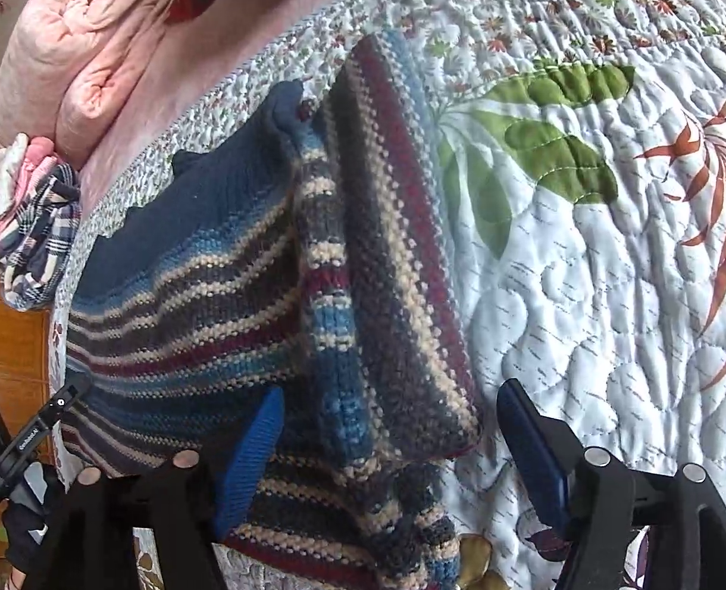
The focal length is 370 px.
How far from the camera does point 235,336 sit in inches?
6.70

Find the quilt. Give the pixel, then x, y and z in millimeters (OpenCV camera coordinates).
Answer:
[657,270], at (104, -8, 99)

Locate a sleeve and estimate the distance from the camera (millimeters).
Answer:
[390, 299], 115 millimeters

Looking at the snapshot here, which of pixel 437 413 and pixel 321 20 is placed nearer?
pixel 437 413

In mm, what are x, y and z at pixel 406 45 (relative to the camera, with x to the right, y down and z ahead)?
(17, -109, 133)

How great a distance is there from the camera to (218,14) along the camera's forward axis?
420mm

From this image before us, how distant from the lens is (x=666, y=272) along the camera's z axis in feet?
0.317

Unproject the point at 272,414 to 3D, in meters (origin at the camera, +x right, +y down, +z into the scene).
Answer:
(-0.029, 0.037, 0.107)

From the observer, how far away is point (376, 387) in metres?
0.113

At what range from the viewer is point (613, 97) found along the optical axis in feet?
0.366

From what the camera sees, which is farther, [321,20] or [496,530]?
[321,20]

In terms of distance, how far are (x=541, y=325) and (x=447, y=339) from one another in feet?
0.128

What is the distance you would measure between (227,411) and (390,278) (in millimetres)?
114

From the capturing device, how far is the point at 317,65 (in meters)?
0.225

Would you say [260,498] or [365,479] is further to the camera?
[260,498]

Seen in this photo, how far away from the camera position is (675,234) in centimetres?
9.5

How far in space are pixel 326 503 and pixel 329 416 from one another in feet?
0.159

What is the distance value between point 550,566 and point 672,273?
120mm

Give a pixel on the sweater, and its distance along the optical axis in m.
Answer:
[199,299], 0.184 m

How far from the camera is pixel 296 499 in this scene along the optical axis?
13.6 centimetres
